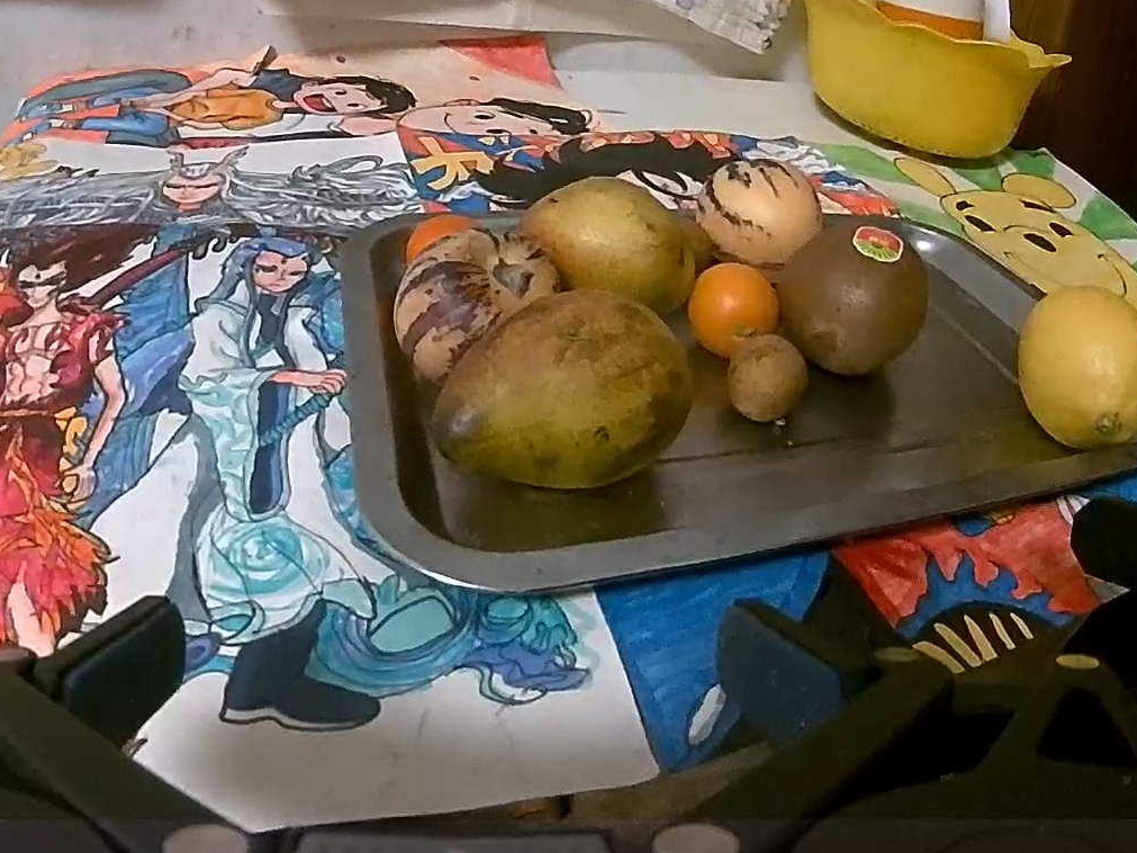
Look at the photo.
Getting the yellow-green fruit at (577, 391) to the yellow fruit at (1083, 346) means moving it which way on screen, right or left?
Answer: right
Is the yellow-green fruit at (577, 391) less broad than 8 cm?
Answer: Yep.
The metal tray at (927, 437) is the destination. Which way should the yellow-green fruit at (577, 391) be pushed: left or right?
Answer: right
